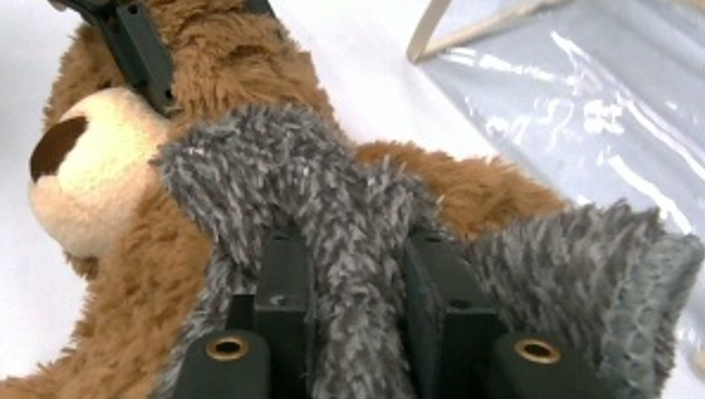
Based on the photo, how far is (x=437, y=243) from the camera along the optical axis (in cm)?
9.4

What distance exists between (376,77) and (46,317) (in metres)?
0.244

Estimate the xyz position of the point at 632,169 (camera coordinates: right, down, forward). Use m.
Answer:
(0.155, -0.016, 0.305)

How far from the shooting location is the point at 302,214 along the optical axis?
0.097m

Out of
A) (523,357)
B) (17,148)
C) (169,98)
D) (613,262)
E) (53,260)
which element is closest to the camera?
(523,357)

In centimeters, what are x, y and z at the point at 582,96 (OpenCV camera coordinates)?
(14.3, -6.4, 34.3)

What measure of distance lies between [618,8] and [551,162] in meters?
0.171

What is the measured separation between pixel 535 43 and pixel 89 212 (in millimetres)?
320

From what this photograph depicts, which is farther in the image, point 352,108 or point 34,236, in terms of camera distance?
point 352,108

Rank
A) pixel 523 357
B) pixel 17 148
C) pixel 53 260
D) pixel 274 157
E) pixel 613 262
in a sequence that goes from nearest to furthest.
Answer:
pixel 523 357 → pixel 613 262 → pixel 274 157 → pixel 53 260 → pixel 17 148

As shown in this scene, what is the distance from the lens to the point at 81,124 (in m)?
0.165

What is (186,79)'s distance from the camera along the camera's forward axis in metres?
0.166

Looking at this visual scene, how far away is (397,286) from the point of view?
0.089 metres

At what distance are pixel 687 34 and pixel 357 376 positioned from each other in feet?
1.346

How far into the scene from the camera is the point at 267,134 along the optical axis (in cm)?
12.2

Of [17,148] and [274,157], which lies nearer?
[274,157]

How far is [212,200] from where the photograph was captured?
0.102 m

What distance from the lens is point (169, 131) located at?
166 mm

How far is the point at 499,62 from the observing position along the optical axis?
1.184 ft

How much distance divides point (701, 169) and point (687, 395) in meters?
0.137

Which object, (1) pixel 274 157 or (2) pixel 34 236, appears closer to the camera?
(1) pixel 274 157

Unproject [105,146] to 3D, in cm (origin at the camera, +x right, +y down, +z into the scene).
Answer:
(-8.0, -1.7, 16.1)

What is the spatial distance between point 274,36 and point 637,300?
140 millimetres
